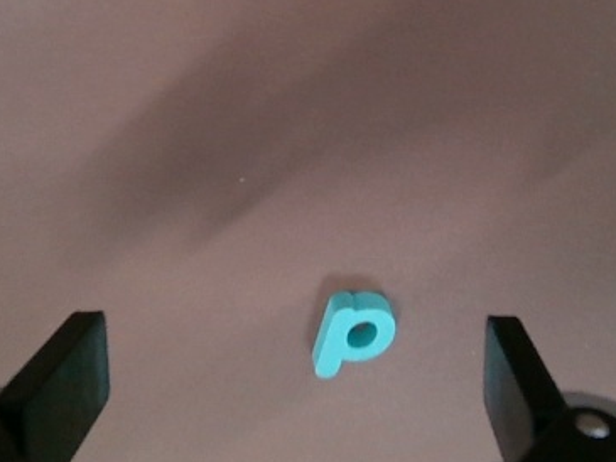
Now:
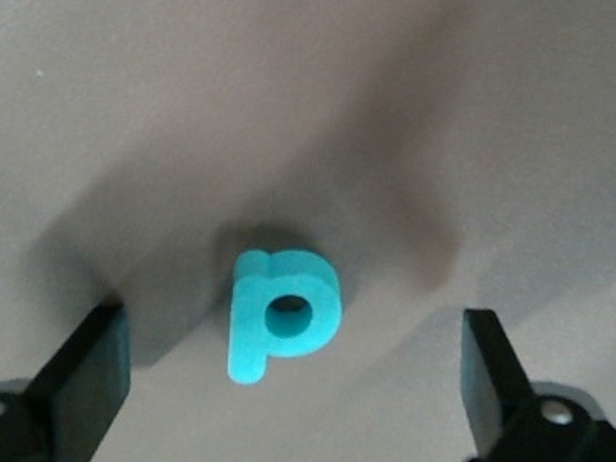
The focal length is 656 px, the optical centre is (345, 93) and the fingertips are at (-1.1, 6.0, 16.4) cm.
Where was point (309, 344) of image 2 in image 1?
[371, 352]
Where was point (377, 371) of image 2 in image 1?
[419, 372]
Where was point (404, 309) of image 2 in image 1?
[442, 324]
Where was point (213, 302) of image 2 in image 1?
[309, 323]
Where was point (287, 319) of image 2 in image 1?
[361, 337]
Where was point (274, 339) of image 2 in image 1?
[349, 349]
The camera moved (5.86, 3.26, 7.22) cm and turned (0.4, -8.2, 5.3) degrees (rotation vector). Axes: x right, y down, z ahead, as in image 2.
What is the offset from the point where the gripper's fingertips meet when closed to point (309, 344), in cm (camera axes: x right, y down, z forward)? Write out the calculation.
Same point in image 1: (371, 352)
Lens distortion: small
Without the rotation = (371, 352) rotated by (-0.4, 8.2, -5.3) degrees = (491, 354)
Disparity in x = 491 − 309 = 182 px
Pixels from centre = 491 − 345 = 146 px
Depth = (focal length × move right − pixels from centre × move ahead) / disparity = (656 × 5.86 − 146 × 7.22) / 182 = (3844.16 − 1054.12) / 182 = 2790.04 / 182 = 15.3 cm
Right of the camera = (x − centre x) × depth / focal length = (309 − 345) × 15.3 / 656 = -0.8 cm
Down from the camera = (y − centre y) × depth / focal length = (344 − 93) × 15.3 / 656 = 5.9 cm
Offset = (right, down, depth) − fingertips = (-0.8, 5.9, 15.3) − (-1.1, 6.0, 16.4) = (0.3, -0.1, -1.1) cm
Between the fingers? yes
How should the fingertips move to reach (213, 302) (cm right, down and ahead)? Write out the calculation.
Same point in image 1: (309, 323)
Lens distortion: small
Without the rotation = (309, 323) rotated by (-0.4, 8.2, -5.3) degrees = (425, 327)
Disparity in x = 425 − 213 = 212 px
Pixels from centre = 425 − 345 = 80 px
Depth = (focal length × move right − pixels from centre × move ahead) / disparity = (656 × 5.86 − 80 × 7.22) / 212 = (3844.16 − 577.6) / 212 = 3266.56 / 212 = 15.4 cm
Right of the camera = (x − centre x) × depth / focal length = (213 − 345) × 15.4 / 656 = -3.1 cm
Down from the camera = (y − centre y) × depth / focal length = (302 − 93) × 15.4 / 656 = 4.9 cm
Offset = (right, down, depth) − fingertips = (-3.1, 4.9, 15.4) − (-1.1, 6.0, 16.4) = (-2.0, -1.1, -1.0) cm
Between the fingers? maybe
